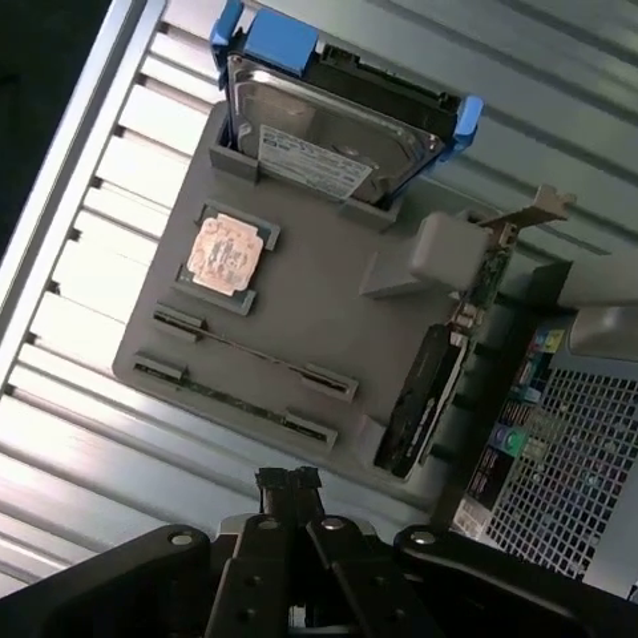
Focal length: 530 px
Tell me if the processor chip at column 226, row 251 would slide into a 2.5 cm opening without touching the sides.
Answer:
nope
